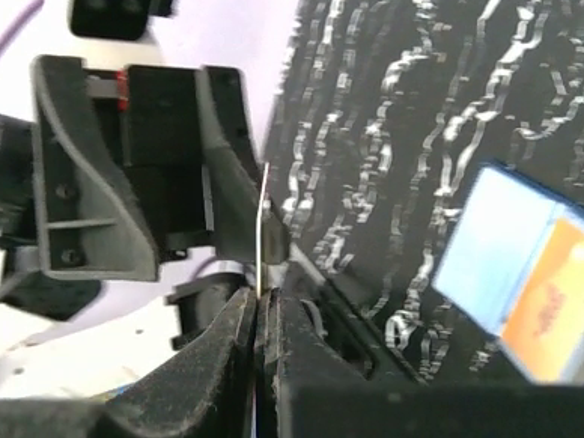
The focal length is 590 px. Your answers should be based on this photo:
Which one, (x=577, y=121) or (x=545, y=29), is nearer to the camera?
(x=577, y=121)

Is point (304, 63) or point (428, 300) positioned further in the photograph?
point (304, 63)

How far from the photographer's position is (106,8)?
29.2cm

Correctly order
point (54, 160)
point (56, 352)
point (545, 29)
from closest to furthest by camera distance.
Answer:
1. point (54, 160)
2. point (545, 29)
3. point (56, 352)

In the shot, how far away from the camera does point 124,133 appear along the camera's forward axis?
0.290m

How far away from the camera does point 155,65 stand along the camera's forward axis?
1.043ft

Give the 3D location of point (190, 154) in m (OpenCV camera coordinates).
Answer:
(-0.052, -0.033, 0.306)

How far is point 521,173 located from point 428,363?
0.528ft

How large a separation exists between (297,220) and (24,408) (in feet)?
2.119

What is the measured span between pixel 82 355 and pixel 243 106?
12.87 inches

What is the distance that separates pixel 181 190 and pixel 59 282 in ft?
0.463

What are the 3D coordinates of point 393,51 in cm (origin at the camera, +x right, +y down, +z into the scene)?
(9.2, -15.1, 53.7)

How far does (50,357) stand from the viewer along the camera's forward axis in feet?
1.728

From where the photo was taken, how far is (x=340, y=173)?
599 mm

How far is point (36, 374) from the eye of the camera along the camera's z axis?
1.706ft

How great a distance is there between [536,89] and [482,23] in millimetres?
81

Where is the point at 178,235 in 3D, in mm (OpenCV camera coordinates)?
(-58, 9, 302)

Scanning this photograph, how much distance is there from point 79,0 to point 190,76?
6.3 centimetres

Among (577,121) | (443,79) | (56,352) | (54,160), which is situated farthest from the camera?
(56,352)

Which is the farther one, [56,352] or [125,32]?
[56,352]

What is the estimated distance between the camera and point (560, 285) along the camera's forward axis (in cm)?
33.0

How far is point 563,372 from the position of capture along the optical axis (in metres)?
0.319

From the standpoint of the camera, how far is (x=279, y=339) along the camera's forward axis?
10.4cm
